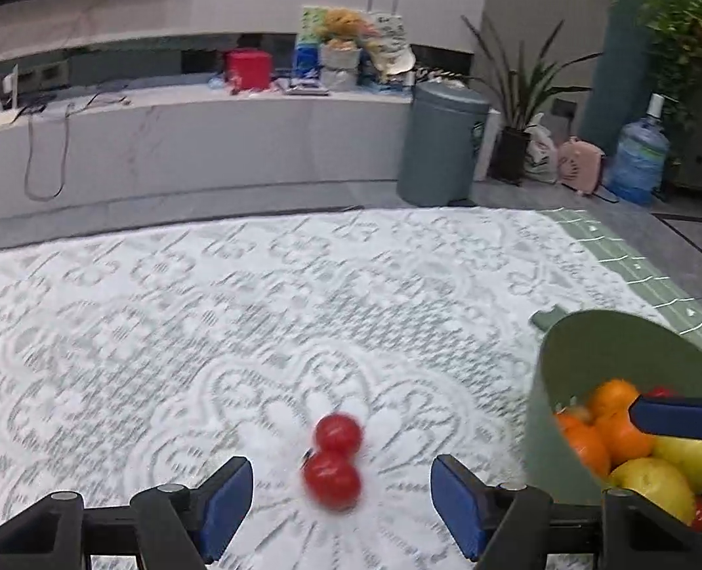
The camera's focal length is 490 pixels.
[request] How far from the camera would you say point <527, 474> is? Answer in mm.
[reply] 263 mm
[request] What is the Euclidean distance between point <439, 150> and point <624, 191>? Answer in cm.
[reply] 125.2 cm
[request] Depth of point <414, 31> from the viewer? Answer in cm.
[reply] 170.8 cm
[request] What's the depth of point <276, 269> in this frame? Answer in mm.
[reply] 452 mm
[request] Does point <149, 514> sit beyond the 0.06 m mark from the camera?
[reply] yep
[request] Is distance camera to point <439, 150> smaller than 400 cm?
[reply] yep
